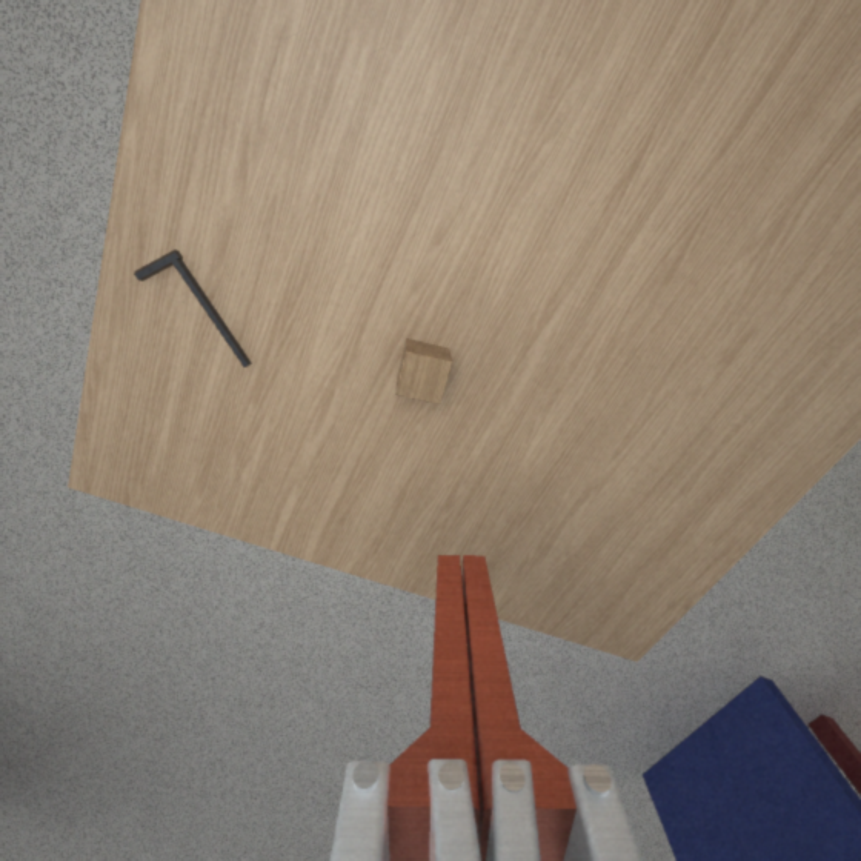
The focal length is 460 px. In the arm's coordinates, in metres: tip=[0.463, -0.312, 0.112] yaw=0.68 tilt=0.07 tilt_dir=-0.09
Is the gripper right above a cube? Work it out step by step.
Cube: pixel (423, 371)
Where the gripper would land: (431, 365)
Gap right in the picture ≈ -0.006 m
Gap up in the picture ≈ -0.004 m
Picture right, in the arm's axes = (cos(yaw), sin(yaw)) = (cos(0.68), sin(0.68)) = (0.778, 0.629)
Picture up, in the arm's axes = (-sin(yaw), cos(yaw)) = (-0.629, 0.778)
Move = gap right · picture right + gap up · picture up = -0.006 · (0.778, 0.629) + (-0.004) · (-0.629, 0.778) = (-0.002, -0.007) m
New position = tip + move = (0.463, -0.312) + (-0.002, -0.007) = (0.461, -0.319) m
Distance to move = √((-0.002)² + (-0.007)²) = 0.007 m
Lined up (within 0.02 m)? 0.007 < 0.02, so yes
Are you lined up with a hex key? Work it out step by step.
Hex key: pixel (197, 292)
Where the gripper would land: (431, 365)
Gap right in the picture ≈ -0.159 m
Gap up in the picture ≈ 0.042 m
Picture right, in the arm's axes = (cos(yaw), sin(yaw)) = (cos(0.68), sin(0.68)) = (0.778, 0.629)
Picture up, in the arm's axes = (-sin(yaw), cos(yaw)) = (-0.629, 0.778)
Move = gap right · picture right + gap up · picture up = -0.159 · (0.778, 0.629) + 0.042 · (-0.629, 0.778) = (-0.150, -0.067) m
New position = tip + move = (0.463, -0.312) + (-0.150, -0.067) = (0.313, -0.379) m
Distance to move = √((-0.150)² + (-0.067)²) = 0.164 m
Lined up (within 0.02 m)? 0.164 ≥ 0.02, so no
